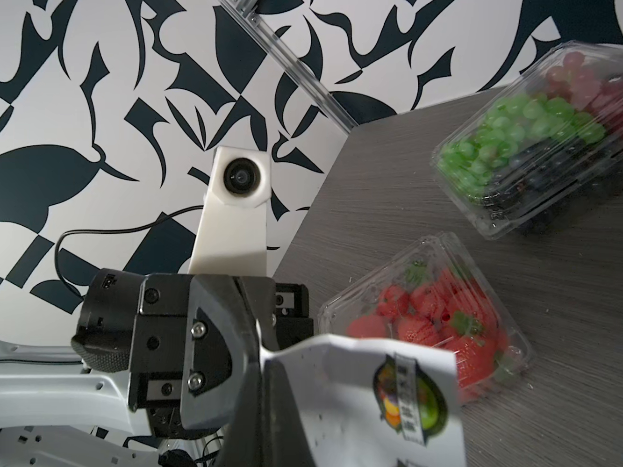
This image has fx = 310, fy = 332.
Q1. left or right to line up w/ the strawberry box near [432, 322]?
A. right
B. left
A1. A. right

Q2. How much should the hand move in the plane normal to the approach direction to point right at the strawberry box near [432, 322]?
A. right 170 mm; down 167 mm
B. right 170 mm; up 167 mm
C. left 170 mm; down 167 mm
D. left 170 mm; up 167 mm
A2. A. right 170 mm; down 167 mm

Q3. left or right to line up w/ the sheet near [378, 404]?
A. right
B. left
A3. A. right

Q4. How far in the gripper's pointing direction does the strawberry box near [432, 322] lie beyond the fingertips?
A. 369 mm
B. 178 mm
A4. B. 178 mm

